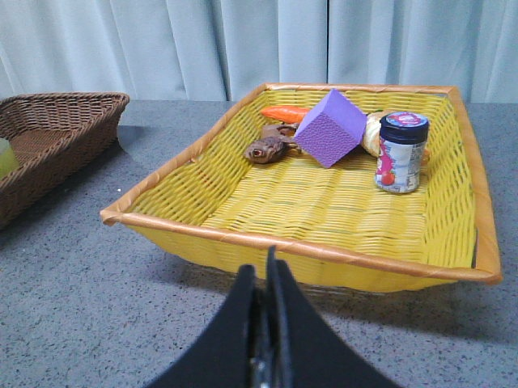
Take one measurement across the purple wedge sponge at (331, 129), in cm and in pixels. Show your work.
True span ≈ 7.9 cm
Edge pixels: (310, 153), (354, 105)
Span in the image = √((354 − 310)² + (153 − 105)²) = 65 px
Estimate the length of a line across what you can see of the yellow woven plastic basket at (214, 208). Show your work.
True span ≈ 30.0 cm
Edge pixels: (138, 183), (488, 190)
Span in the image = √((488 − 138)² + (190 − 183)²) = 350 px
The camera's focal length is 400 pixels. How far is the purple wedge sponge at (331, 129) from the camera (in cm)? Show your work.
Depth = focal length × true span / span in the image = 400 × 7.9 / 65 = 48.6 cm
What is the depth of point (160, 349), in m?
0.304
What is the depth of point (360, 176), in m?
0.483
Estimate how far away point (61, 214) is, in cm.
47.7
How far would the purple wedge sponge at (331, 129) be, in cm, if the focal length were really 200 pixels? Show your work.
Depth = focal length × true span / span in the image = 200 × 7.9 / 65 = 24.3 cm
